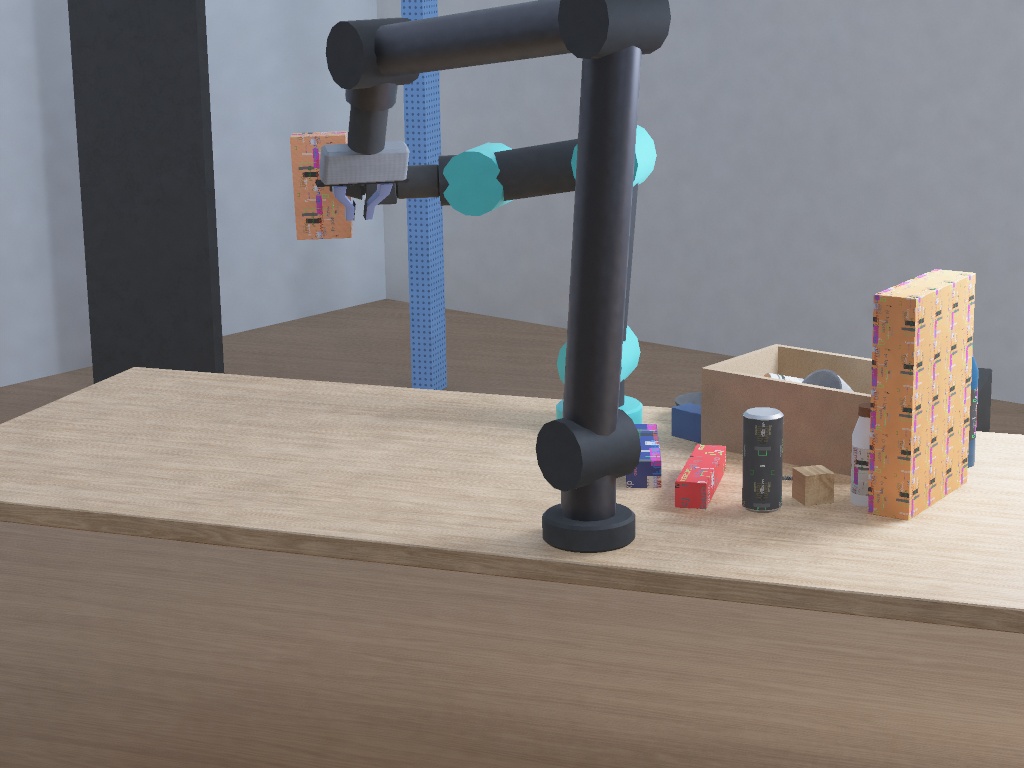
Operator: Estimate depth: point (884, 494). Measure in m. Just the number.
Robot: 2.63
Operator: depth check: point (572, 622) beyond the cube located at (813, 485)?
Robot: Yep
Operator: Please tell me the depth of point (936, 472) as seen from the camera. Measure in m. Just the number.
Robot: 2.68
